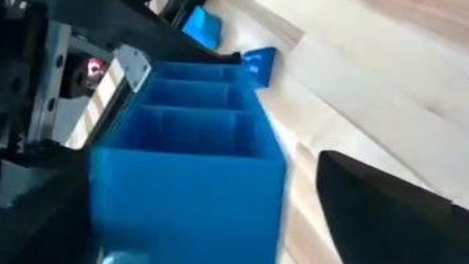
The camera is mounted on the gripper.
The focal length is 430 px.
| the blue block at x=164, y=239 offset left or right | left by 1.2cm |
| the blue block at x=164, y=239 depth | 8.3cm |
